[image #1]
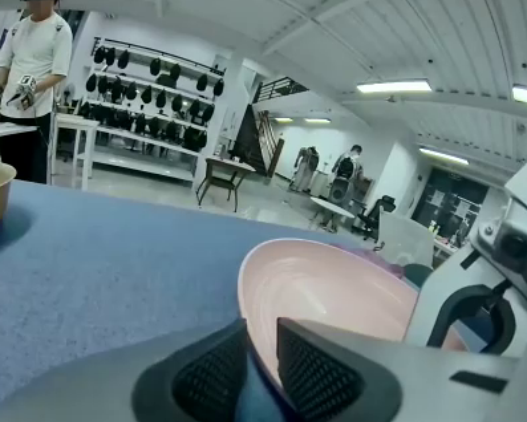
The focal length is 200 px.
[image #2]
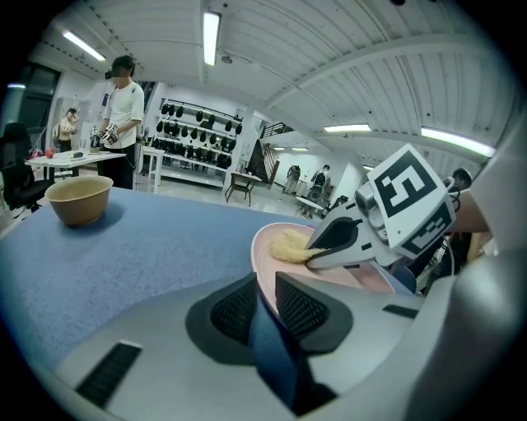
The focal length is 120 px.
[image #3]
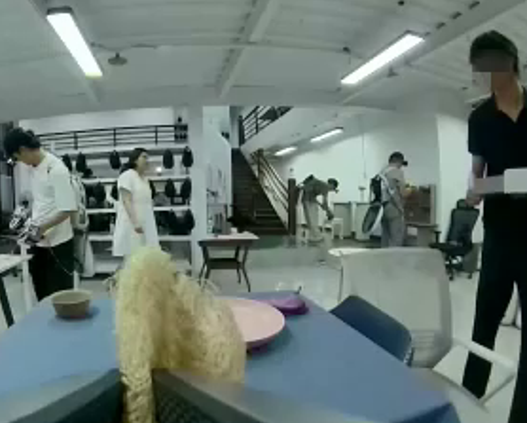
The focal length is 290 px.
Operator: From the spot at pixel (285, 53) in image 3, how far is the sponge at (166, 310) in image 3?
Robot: They're about 389cm apart.
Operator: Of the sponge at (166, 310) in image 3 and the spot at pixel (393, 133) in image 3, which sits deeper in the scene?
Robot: It would be the spot at pixel (393, 133) in image 3.
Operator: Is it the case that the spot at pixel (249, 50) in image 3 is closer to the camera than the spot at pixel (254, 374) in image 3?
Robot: nope
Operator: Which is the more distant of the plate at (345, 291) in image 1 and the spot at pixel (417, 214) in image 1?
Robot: I'd go with the spot at pixel (417, 214) in image 1.
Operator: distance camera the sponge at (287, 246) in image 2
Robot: About 19cm from the camera.
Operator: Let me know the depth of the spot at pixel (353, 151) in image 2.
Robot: It's 357cm away.
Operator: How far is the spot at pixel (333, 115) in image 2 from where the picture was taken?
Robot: Roughly 238cm from the viewpoint.
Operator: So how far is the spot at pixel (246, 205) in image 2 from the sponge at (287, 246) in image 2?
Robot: Just about 267cm.
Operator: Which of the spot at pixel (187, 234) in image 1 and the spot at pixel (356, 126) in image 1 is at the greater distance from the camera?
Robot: The spot at pixel (356, 126) in image 1 is further away.
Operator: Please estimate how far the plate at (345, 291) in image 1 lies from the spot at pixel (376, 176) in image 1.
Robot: 460cm or so.
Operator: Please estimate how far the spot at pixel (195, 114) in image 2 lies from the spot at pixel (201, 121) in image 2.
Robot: ~25cm
